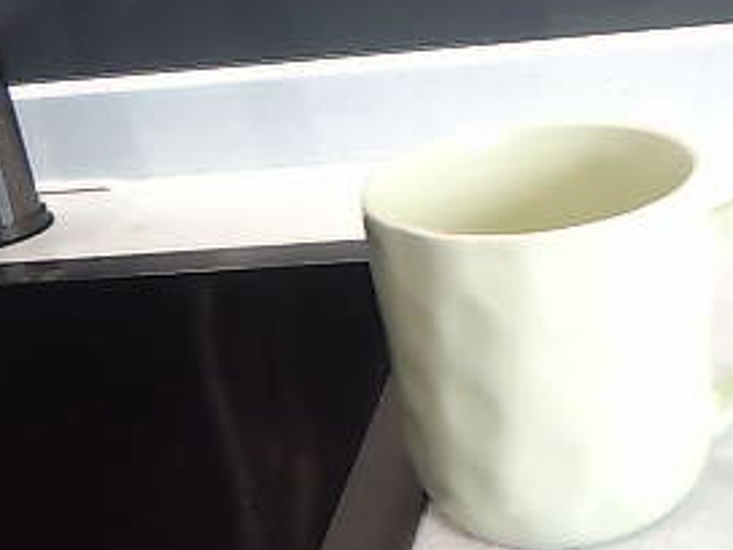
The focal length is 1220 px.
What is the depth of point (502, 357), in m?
0.278
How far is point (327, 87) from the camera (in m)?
0.613
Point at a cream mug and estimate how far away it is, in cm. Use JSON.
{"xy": [543, 254], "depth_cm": 26.6}
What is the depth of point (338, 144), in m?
0.622
